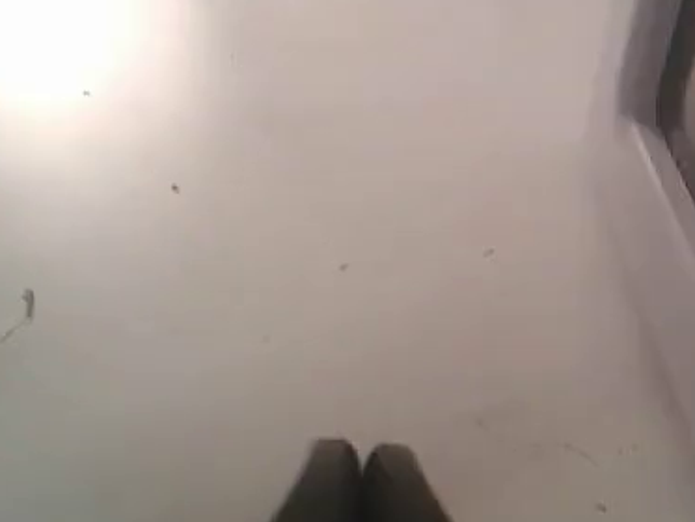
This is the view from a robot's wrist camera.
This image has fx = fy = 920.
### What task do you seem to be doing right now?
Unclear from this view

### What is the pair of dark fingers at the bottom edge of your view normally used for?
Gripping and picking up objects

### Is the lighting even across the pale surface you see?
No, there is a bright, washed-out glare in the upper left corner.

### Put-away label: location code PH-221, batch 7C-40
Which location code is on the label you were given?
The location code is PH-221.

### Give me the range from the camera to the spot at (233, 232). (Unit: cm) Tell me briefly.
It's 49.4cm away.

